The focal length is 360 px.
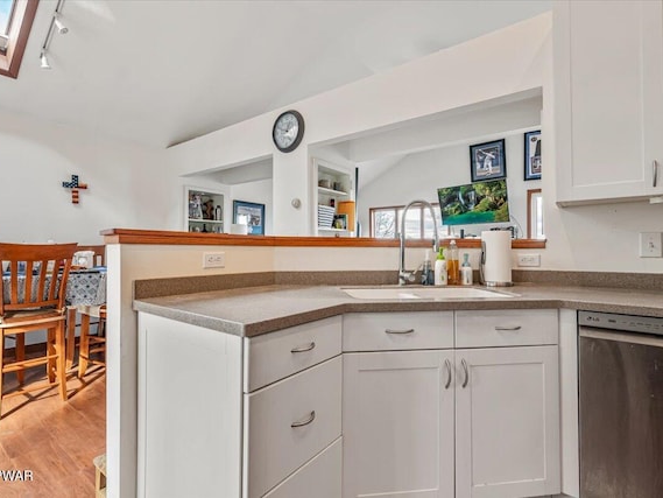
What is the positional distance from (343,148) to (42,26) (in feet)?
8.96

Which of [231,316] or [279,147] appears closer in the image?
[231,316]

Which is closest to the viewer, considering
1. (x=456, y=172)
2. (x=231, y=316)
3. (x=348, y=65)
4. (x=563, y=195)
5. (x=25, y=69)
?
(x=231, y=316)

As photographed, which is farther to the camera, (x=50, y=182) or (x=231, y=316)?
(x=50, y=182)

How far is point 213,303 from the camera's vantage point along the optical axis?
47.1 inches

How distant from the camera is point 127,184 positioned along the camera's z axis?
4.12 metres

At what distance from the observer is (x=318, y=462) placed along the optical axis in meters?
1.11

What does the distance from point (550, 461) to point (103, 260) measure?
4.16 metres

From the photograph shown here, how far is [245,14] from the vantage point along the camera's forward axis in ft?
10.4

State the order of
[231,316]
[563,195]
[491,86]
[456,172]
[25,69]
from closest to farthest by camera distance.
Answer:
[231,316]
[563,195]
[491,86]
[25,69]
[456,172]

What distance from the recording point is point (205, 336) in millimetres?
990

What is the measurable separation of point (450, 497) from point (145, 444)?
1.10 m

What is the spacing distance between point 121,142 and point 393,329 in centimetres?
414

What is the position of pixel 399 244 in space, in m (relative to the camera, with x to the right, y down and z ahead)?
(0.36, -0.02, 1.93)

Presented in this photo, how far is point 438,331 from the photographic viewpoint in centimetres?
132

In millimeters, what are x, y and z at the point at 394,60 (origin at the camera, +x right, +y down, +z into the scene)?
(691, -2092, 4003)

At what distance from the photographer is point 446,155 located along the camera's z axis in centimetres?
692

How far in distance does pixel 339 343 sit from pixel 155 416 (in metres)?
0.65

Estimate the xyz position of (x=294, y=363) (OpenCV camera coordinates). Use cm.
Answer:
(-11, 33, 102)

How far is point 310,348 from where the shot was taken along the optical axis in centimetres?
108

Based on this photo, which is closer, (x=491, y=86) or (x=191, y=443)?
(x=191, y=443)

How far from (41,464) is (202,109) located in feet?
11.8

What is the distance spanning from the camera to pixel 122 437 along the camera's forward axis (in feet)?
3.98
